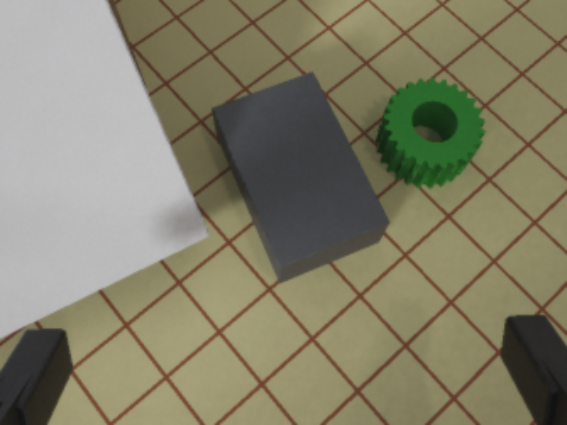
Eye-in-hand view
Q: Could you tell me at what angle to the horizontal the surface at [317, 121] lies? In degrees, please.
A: 0°
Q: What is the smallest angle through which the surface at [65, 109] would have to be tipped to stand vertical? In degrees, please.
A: 28°
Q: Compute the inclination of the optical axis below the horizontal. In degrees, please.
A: 71°
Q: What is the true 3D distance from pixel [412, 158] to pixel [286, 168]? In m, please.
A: 0.037 metres
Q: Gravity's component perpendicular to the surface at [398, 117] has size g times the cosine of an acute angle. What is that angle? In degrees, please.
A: 1°
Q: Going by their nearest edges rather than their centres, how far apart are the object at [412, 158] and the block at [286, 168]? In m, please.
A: 0.012 metres
